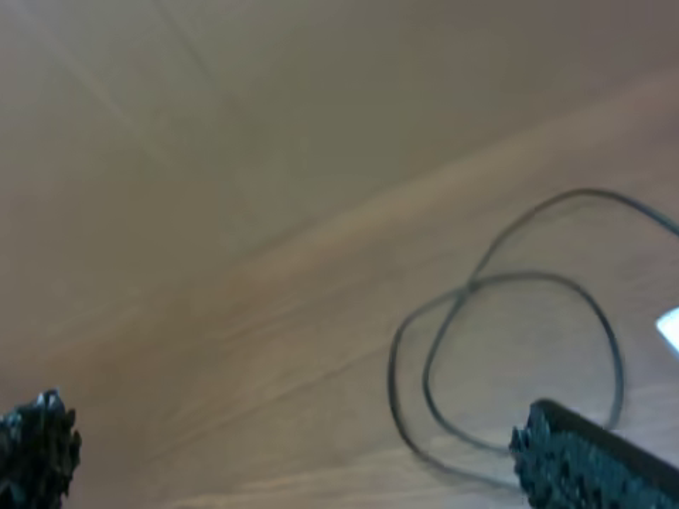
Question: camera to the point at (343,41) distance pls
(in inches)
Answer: 21.4in

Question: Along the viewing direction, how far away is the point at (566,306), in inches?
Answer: 17.1in

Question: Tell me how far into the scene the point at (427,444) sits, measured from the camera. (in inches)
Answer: 16.1in

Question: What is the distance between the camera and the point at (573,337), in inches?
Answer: 16.2in

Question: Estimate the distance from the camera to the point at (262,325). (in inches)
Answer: 24.3in

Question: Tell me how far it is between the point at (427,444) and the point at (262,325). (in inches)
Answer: 11.3in

